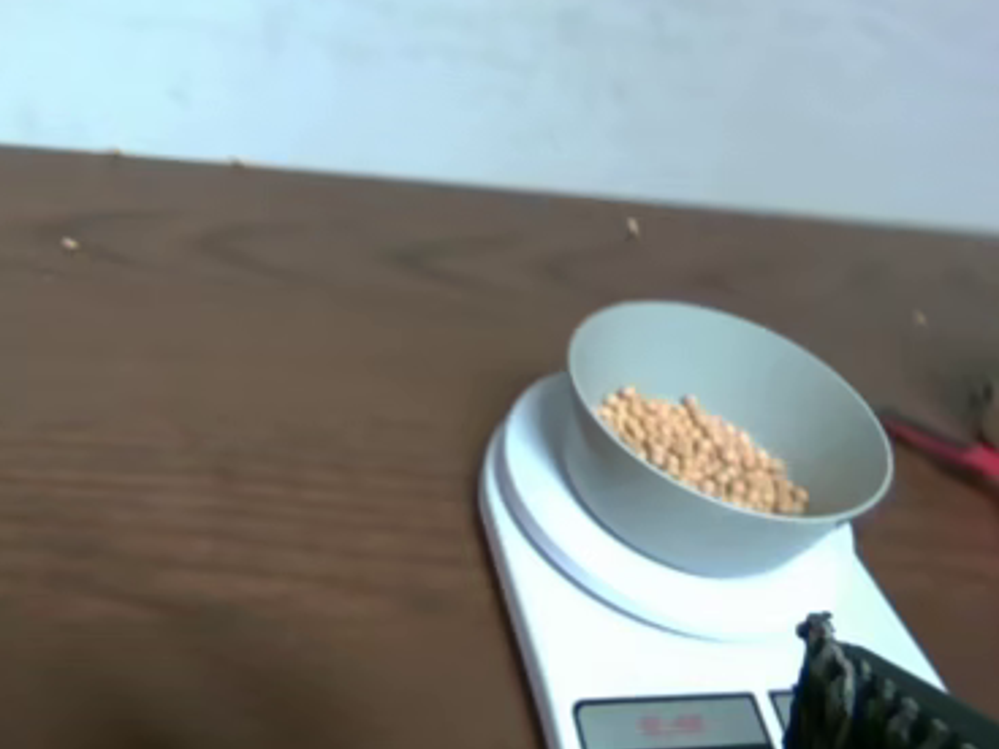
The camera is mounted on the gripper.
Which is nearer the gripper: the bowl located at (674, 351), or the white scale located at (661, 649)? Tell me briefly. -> Nearer: the white scale
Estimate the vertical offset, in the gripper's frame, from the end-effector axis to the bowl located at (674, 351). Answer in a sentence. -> You'd move 0.078 m down.
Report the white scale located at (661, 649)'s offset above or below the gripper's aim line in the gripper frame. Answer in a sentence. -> It's 0.144 m down in the gripper's frame.
